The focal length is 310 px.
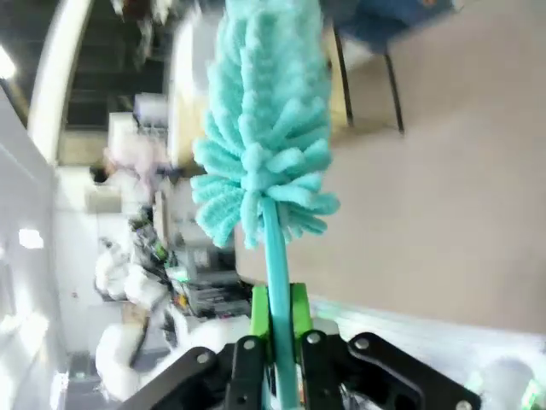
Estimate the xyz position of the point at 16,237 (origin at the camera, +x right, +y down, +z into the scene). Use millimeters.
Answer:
(-3250, 340, 2916)

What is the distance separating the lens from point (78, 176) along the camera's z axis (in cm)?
538.4

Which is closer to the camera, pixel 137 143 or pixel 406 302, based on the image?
pixel 406 302

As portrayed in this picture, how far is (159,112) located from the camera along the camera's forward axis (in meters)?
4.549

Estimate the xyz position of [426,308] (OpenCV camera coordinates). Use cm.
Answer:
(29.5, 18.8, 52.2)

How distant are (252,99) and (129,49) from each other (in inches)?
287.51

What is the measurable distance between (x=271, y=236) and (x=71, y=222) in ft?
21.381

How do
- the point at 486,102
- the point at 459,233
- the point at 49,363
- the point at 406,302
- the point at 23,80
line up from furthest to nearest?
the point at 23,80
the point at 49,363
the point at 406,302
the point at 459,233
the point at 486,102

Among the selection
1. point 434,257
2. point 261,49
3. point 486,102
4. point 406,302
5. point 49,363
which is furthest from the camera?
point 49,363

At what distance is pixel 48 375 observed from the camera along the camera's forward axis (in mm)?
3285

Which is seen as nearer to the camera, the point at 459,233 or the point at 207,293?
the point at 459,233

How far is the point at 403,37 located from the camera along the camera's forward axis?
0.531 meters

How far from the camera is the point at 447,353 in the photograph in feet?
1.945

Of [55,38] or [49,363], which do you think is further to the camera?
[55,38]

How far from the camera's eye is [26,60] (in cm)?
432.2

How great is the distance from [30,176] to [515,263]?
5148 mm

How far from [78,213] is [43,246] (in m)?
1.198

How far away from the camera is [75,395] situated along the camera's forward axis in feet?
11.850

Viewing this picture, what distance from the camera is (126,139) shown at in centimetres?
242.6

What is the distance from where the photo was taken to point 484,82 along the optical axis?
40.1 centimetres

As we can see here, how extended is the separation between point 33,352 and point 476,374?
180.38 inches

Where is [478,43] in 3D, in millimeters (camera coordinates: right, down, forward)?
(355, -291, 393)

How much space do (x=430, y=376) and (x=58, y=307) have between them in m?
6.830
